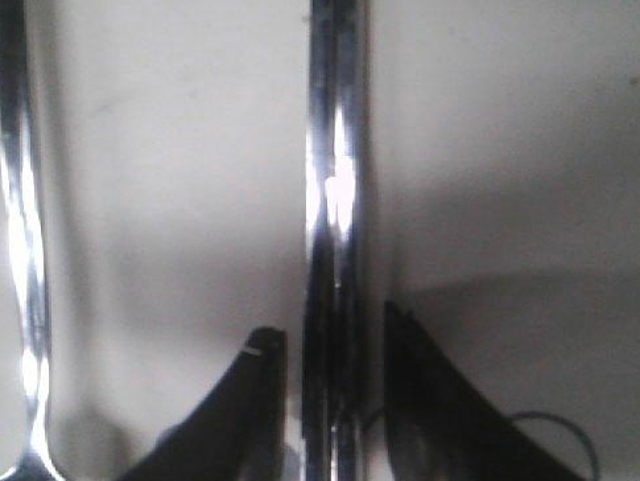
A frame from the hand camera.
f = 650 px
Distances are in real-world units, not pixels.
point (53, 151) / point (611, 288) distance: 107 millimetres
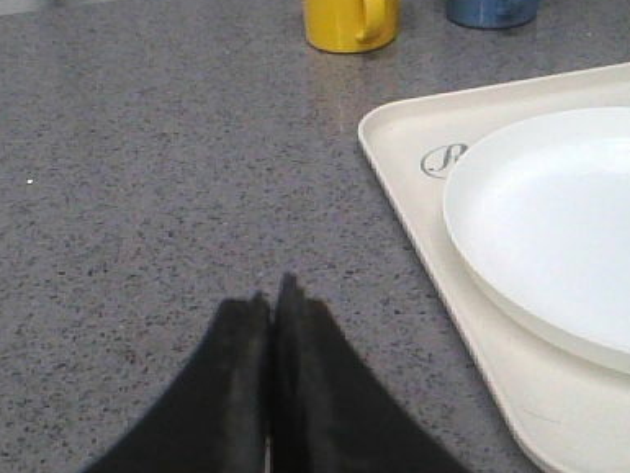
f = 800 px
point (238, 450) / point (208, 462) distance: 4 millimetres
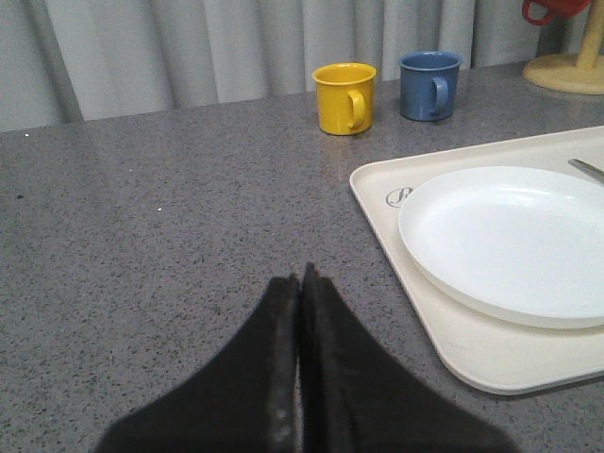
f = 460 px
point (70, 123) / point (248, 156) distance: 327 millimetres
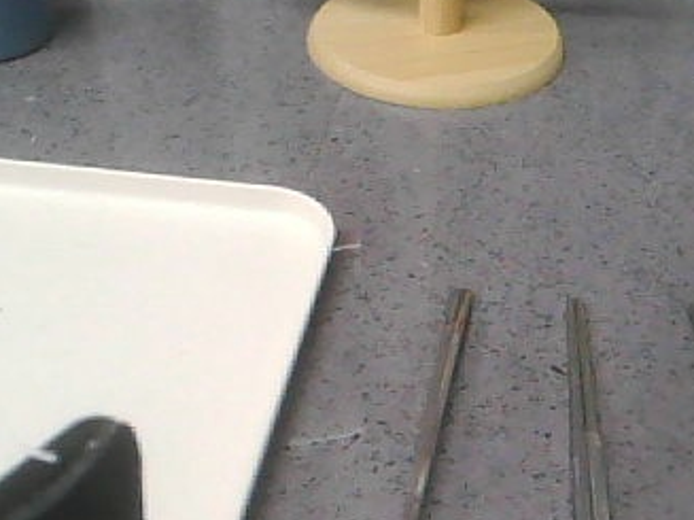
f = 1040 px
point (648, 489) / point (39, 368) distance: 223 millimetres
